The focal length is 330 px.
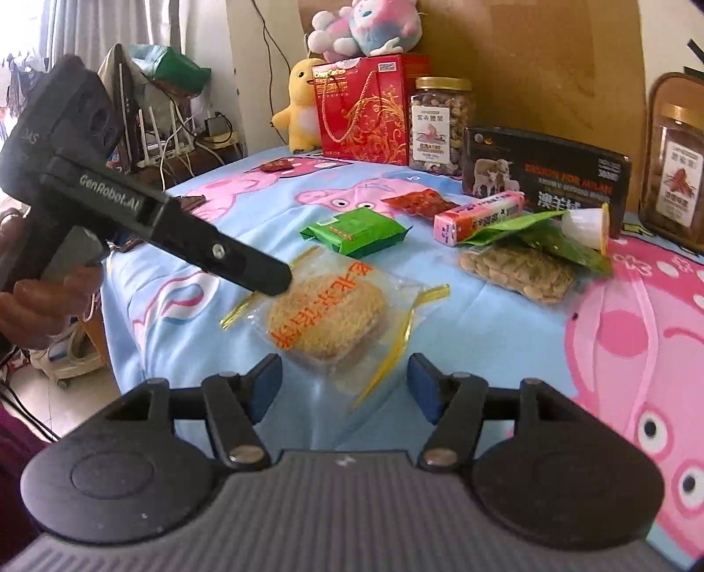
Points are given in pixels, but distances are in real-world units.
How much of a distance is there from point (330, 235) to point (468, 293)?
0.116m

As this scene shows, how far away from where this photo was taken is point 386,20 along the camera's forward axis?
1.307ft

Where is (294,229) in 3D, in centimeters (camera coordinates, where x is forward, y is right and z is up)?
(31.8, -5.2, 5.3)

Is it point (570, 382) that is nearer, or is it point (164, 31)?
point (570, 382)

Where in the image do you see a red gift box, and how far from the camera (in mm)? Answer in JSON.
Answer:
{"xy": [364, 110], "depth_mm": 494}

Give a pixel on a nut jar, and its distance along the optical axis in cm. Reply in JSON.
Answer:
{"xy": [440, 123], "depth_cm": 41.2}

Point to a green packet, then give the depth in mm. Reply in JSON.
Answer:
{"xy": [356, 231], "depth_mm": 255}

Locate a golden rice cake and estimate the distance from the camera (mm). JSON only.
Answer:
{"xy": [325, 312], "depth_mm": 166}

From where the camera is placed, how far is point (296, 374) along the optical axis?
16.1cm

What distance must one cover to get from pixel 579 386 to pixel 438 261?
14.0 centimetres

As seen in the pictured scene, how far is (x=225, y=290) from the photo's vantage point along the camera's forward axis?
0.243 meters

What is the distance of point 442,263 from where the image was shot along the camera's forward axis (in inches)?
9.40

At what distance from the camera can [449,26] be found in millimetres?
419

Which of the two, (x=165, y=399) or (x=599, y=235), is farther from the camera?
(x=599, y=235)

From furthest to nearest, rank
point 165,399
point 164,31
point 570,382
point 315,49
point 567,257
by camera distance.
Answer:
point 164,31 → point 315,49 → point 567,257 → point 570,382 → point 165,399

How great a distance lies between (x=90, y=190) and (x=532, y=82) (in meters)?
0.563

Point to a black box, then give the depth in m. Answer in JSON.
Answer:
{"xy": [546, 175], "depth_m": 0.275}

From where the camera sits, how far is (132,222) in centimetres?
11.3

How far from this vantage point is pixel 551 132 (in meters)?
0.405

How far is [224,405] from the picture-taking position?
0.243ft

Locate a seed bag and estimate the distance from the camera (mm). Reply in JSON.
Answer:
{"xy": [519, 273], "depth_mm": 197}

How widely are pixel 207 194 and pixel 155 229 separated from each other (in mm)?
418

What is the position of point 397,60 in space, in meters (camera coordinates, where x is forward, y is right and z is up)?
(0.407, 0.078, 0.334)
